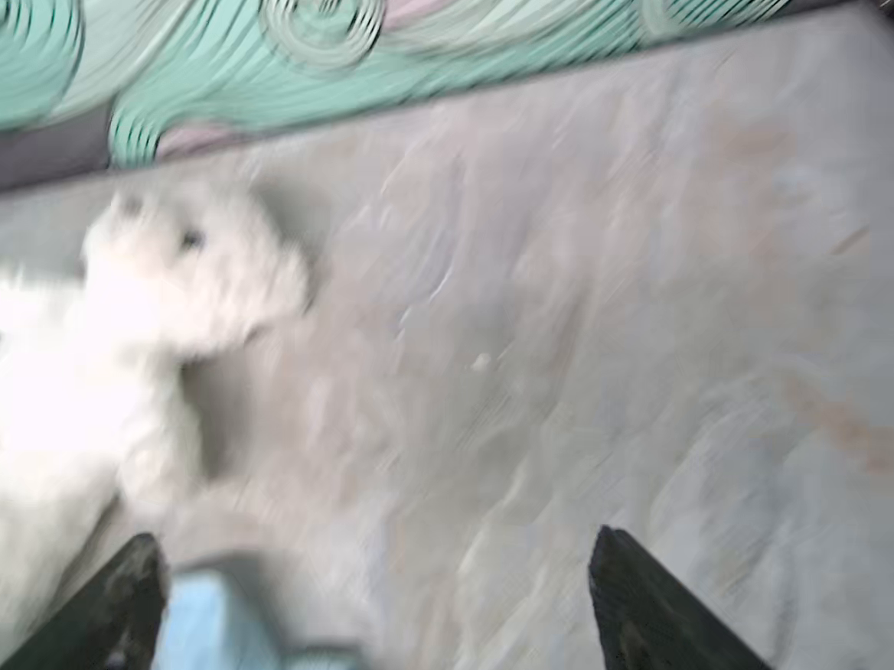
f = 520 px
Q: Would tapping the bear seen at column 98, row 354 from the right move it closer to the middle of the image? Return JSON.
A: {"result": "no"}
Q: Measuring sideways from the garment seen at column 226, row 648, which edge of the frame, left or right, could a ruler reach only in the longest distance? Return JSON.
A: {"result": "right"}
